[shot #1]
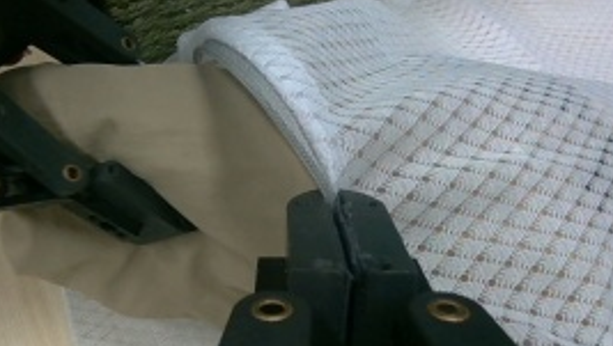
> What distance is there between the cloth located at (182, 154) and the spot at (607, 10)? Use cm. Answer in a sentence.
The Euclidean distance from the cloth located at (182, 154) to the spot at (607, 10) measures 33 cm.
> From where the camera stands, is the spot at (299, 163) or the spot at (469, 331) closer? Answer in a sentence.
In this photo, of the spot at (299, 163) and the spot at (469, 331), the one closer to the camera is the spot at (469, 331).
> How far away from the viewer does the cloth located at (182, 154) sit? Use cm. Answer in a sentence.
Measured from the camera, the cloth located at (182, 154) is 15 cm away.
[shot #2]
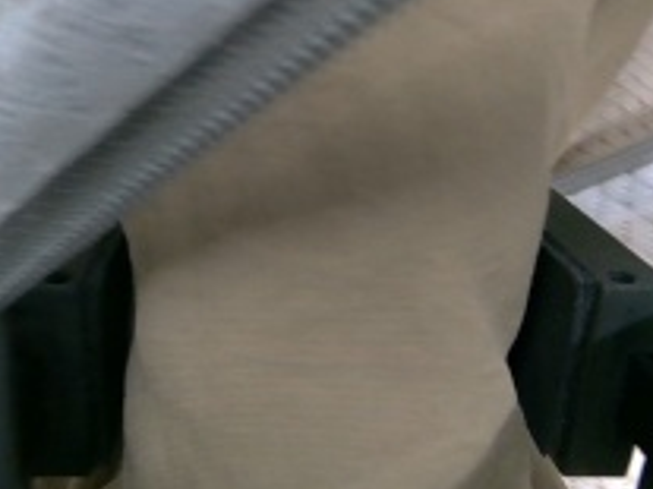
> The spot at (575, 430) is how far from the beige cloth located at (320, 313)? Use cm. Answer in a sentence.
The 3D distance between the beige cloth located at (320, 313) and the spot at (575, 430) comes to 3 cm.
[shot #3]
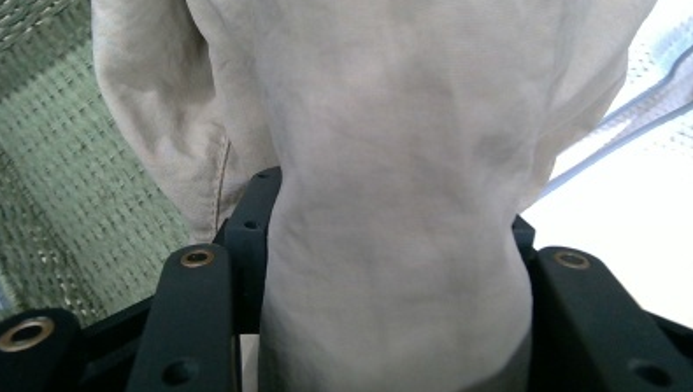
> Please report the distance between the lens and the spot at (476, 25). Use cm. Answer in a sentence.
In this image, the depth of the spot at (476, 25) is roughly 6 cm.
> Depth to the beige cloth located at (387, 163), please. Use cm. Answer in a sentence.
From the look of it, the beige cloth located at (387, 163) is 6 cm from the camera.
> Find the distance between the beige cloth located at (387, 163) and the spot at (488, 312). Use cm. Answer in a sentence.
Measured point to point, the beige cloth located at (387, 163) and the spot at (488, 312) are 3 cm apart.
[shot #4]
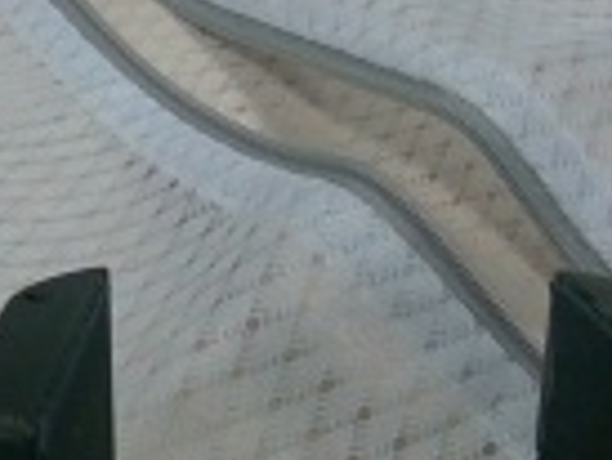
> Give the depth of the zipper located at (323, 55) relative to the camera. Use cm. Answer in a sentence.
The camera's distance to the zipper located at (323, 55) comes out to 18 cm.
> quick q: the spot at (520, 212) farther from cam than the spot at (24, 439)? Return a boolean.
True
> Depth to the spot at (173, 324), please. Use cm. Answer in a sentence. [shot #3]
From where the picture was taken, the spot at (173, 324) is about 6 cm away.
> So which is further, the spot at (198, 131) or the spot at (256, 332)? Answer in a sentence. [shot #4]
Between the spot at (198, 131) and the spot at (256, 332), the more distant from the lens is the spot at (198, 131).
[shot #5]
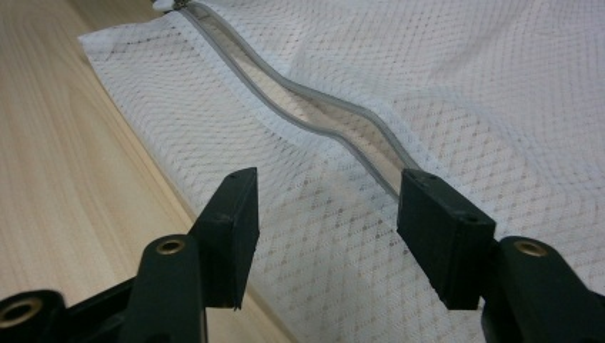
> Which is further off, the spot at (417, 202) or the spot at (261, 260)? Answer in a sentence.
Measured from the camera, the farther of the spot at (417, 202) and the spot at (261, 260) is the spot at (261, 260).
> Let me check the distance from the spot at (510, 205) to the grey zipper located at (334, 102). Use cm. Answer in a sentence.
Going straight from the spot at (510, 205) to the grey zipper located at (334, 102) covers 10 cm.
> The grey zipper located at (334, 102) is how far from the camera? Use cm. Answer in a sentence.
Measured from the camera, the grey zipper located at (334, 102) is 17 cm away.
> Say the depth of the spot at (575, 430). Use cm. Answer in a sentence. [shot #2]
From the lens, the spot at (575, 430) is about 8 cm away.
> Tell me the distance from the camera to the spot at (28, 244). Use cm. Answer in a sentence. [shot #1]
The range from the camera to the spot at (28, 244) is 17 cm.
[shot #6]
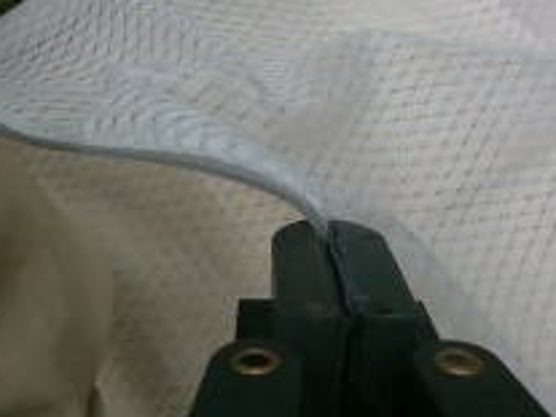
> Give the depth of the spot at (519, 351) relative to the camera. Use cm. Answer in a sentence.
The spot at (519, 351) lies at roughly 19 cm from the camera.
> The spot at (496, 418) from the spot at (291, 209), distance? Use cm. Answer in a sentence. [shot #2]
The estimated distance from the spot at (291, 209) to the spot at (496, 418) is 3 cm.
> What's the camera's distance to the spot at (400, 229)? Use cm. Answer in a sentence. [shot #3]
The depth of the spot at (400, 229) is 6 cm.
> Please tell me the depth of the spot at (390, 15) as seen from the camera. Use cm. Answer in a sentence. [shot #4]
The range from the camera to the spot at (390, 15) is 17 cm.
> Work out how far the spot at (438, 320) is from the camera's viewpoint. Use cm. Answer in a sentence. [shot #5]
The spot at (438, 320) has a depth from the camera of 12 cm.
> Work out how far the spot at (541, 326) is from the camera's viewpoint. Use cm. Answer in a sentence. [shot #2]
In camera coordinates, the spot at (541, 326) has a depth of 8 cm.
